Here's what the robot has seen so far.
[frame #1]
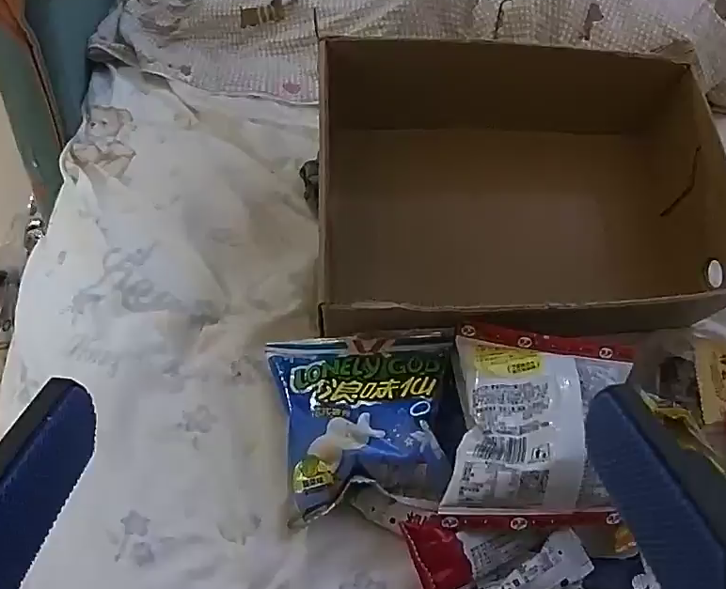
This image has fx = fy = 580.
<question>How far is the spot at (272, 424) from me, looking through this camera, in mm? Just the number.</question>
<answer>333</answer>
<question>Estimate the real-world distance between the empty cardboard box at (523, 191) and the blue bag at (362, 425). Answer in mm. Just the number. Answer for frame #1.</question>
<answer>240</answer>
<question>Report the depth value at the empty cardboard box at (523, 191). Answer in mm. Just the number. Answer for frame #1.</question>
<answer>433</answer>
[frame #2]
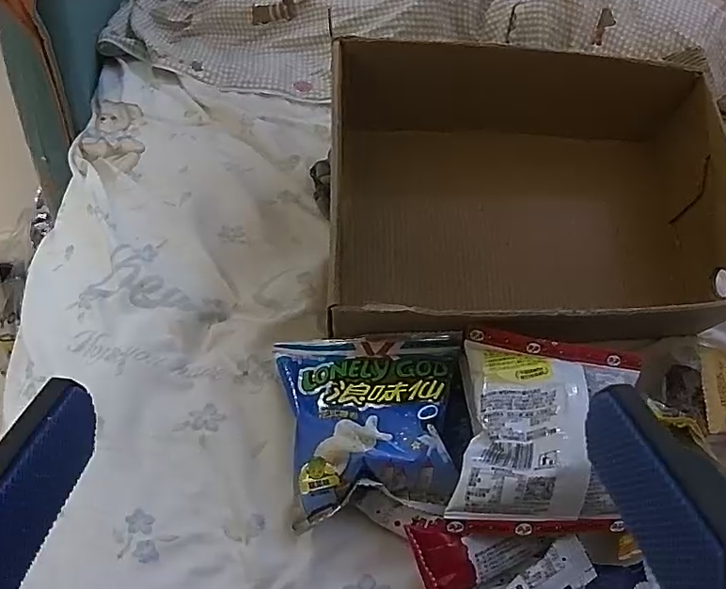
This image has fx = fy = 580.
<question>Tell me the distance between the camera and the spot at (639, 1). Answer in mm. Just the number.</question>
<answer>537</answer>
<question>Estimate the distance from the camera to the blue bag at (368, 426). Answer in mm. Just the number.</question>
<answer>288</answer>
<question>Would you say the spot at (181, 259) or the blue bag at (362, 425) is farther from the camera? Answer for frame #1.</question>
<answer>spot at (181, 259)</answer>
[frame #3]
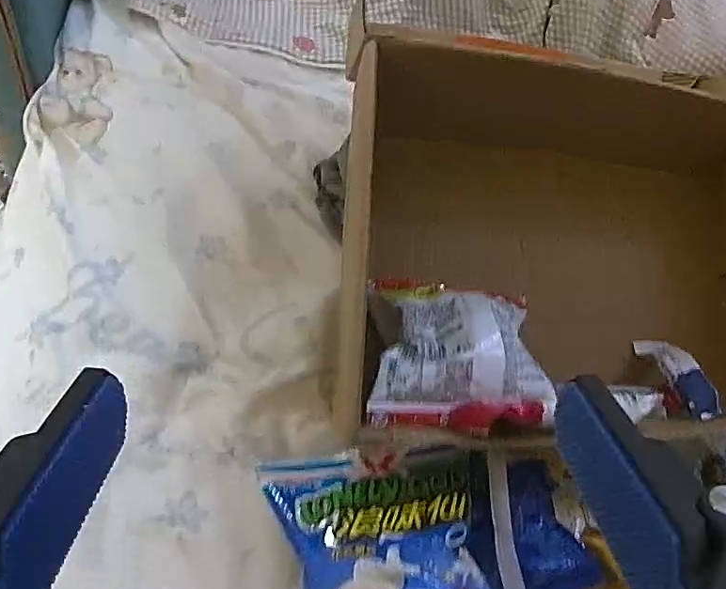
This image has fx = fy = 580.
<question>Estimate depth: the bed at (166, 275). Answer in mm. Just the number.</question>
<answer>351</answer>
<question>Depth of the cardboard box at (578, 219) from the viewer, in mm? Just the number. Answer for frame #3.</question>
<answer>362</answer>
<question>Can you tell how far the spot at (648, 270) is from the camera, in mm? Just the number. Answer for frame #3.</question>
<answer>363</answer>
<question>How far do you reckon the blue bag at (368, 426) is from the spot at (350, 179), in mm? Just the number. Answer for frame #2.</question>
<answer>209</answer>
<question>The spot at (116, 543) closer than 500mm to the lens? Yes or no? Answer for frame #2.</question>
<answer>Yes</answer>
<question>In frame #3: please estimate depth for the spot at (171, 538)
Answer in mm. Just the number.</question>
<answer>261</answer>
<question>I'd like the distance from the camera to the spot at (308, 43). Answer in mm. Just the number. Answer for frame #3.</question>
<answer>521</answer>
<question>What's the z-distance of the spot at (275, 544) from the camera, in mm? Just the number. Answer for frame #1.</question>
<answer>281</answer>
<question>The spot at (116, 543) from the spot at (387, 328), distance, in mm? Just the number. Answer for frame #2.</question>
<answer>194</answer>
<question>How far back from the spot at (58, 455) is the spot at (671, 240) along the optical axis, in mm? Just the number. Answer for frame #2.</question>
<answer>333</answer>
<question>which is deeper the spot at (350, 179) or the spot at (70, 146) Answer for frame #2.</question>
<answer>spot at (70, 146)</answer>
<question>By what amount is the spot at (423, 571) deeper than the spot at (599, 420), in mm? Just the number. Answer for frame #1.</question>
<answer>141</answer>
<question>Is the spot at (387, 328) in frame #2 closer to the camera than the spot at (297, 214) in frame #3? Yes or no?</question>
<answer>Yes</answer>
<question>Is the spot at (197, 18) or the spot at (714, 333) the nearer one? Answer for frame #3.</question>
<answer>spot at (714, 333)</answer>
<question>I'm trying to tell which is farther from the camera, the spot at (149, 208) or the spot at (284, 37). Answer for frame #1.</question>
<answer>spot at (284, 37)</answer>
